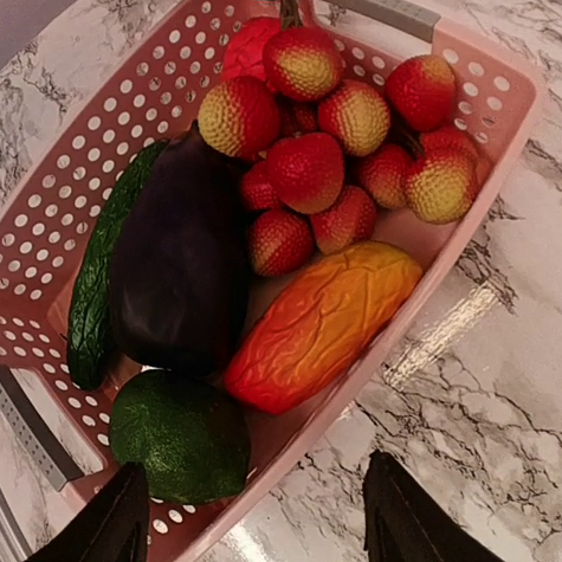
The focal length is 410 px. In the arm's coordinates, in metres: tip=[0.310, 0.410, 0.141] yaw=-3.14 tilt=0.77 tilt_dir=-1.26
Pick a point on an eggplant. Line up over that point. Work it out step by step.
Eggplant: pixel (180, 265)
Going straight down, the gripper lands at: (289, 451)
Gap right in the picture ≈ -0.050 m
Gap up in the picture ≈ 0.079 m
Picture right, in the arm's axes = (cos(yaw), sin(yaw)) = (cos(-3.14), sin(-3.14)) = (-1.000, -0.002)
Picture up, in the arm's axes = (-sin(yaw), cos(yaw)) = (0.002, -1.000)
Move = gap right · picture right + gap up · picture up = -0.050 · (-1.000, -0.002) + 0.079 · (0.002, -1.000) = (0.050, -0.079) m
New position = tip + move = (0.310, 0.410) + (0.050, -0.079) = (0.360, 0.331) m
Length of the move = √(0.050² + (-0.079)²) = 0.093 m
Lined up to begin with (within 0.02 m)? 0.093 ≥ 0.02, so no
